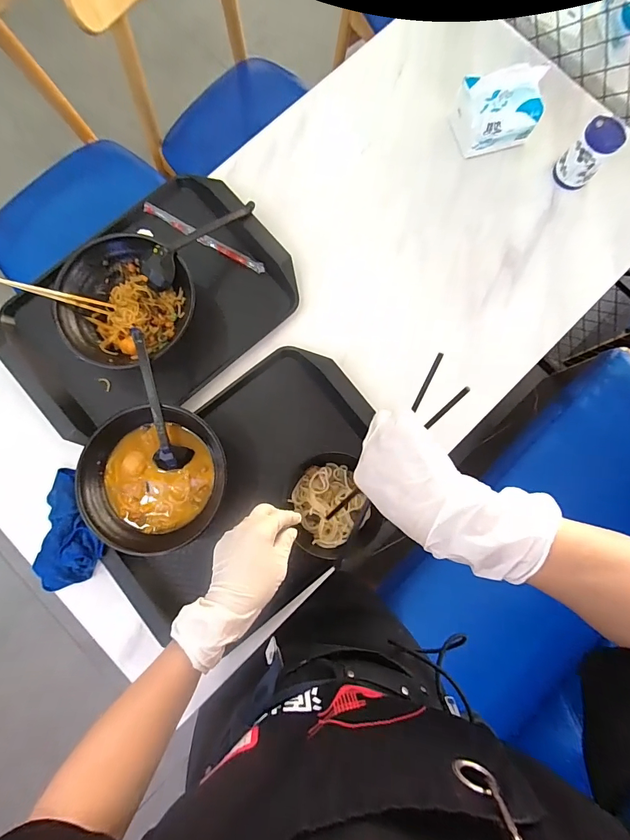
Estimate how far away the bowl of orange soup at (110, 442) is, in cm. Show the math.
Edge pixels: (75, 480), (226, 480)
True size across the view ≈ 20.6 cm
Apparent size = 226 − 75 = 151 px
Focal length ≈ 380 px
Depth = focal length × true size / apparent size = 380 × 20.6 / 151 = 51.8 cm
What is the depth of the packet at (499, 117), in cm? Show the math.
Edge pixels: (452, 113), (543, 113)
True size across the view ≈ 14.7 cm
Apparent size = 543 − 452 = 91 px
Depth = focal length × true size / apparent size = 380 × 14.7 / 91 = 61.4 cm
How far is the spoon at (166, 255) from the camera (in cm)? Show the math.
Edge pixels: (154, 288), (251, 201)
True size across the view ≈ 19.5 cm
Apparent size = √((251 − 154)² + (288 − 201)²) = 130 px
Depth = focal length × true size / apparent size = 380 × 19.5 / 130 = 57.0 cm
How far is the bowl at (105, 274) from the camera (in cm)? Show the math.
Edge pixels: (52, 302), (195, 302)
True size across the view ≈ 20.5 cm
Apparent size = 195 − 52 = 143 px
Depth = focal length × true size / apparent size = 380 × 20.5 / 143 = 54.5 cm
